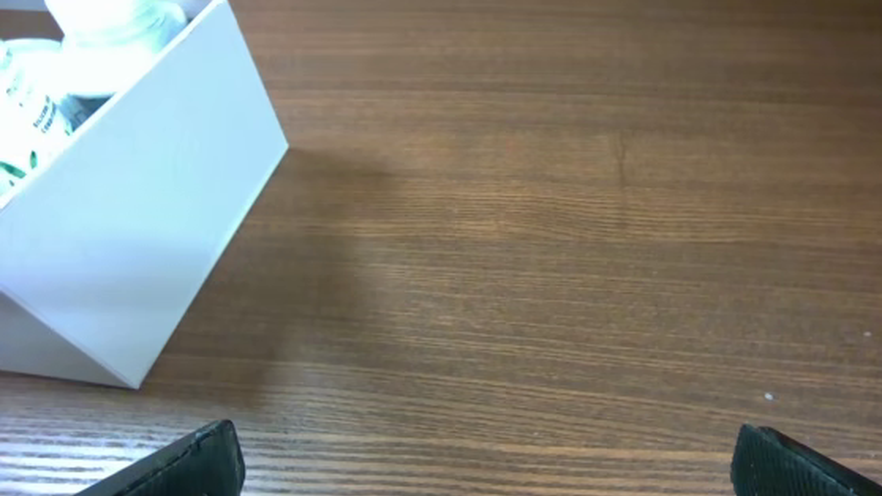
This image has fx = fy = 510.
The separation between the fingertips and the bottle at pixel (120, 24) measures 266 mm.
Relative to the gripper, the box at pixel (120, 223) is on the left.
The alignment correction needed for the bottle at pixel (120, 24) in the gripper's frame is 176 mm to the left and 73 mm up.
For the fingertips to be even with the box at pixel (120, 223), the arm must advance 135 mm.
